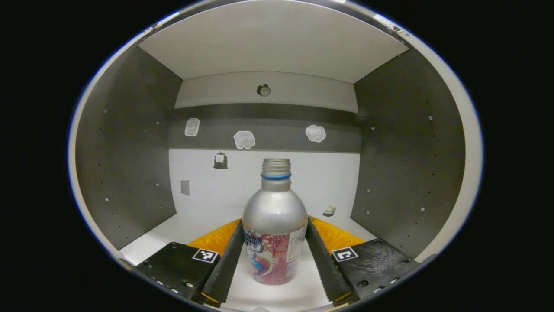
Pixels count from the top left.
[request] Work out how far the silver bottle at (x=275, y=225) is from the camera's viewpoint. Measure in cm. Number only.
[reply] 9.3
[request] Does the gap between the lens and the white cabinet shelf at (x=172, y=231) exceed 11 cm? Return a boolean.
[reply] true
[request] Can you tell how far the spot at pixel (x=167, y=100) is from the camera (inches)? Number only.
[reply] 8.8
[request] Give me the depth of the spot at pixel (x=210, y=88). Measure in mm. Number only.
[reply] 252
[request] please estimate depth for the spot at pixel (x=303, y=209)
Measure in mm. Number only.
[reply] 109
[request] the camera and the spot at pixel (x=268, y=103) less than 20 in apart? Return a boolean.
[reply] true
